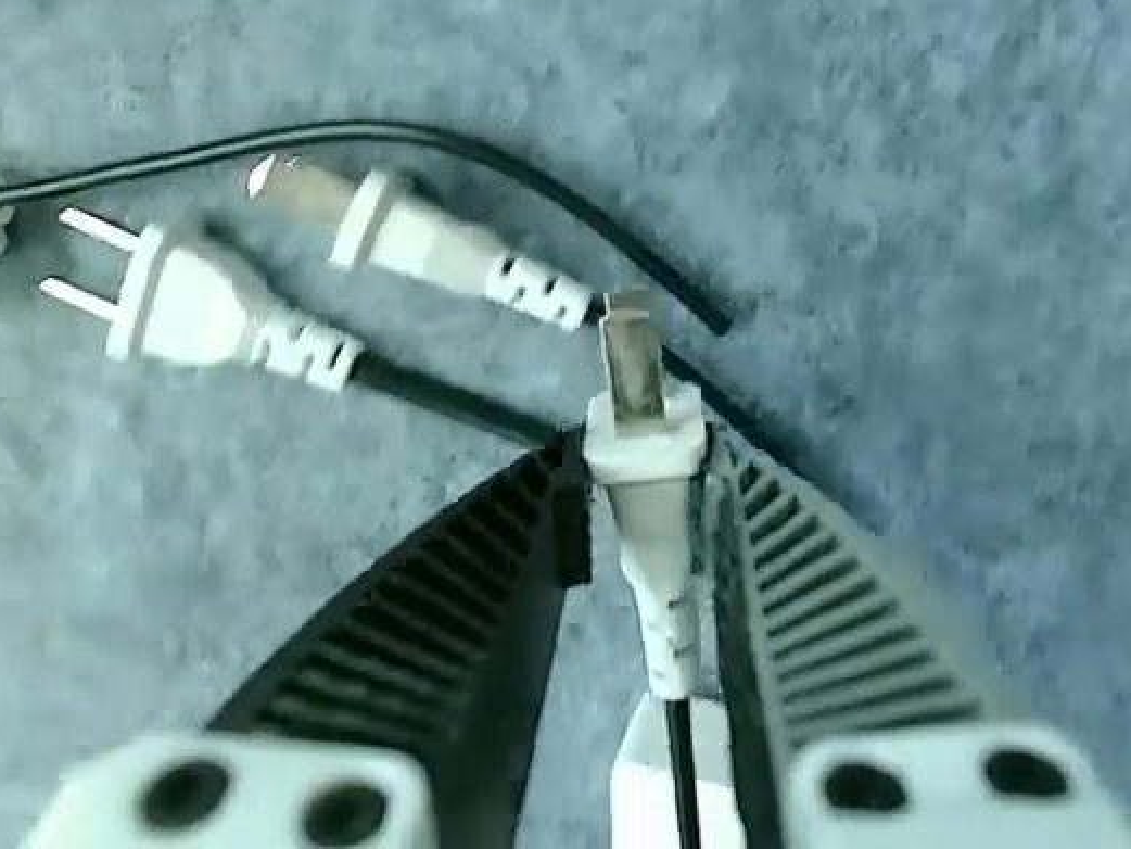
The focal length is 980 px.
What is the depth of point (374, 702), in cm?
8.5
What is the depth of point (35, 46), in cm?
16.6
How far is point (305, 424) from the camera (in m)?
0.175
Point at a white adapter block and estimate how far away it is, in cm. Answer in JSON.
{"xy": [641, 778], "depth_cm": 16.0}
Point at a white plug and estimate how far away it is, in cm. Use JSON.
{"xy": [194, 307], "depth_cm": 16.2}
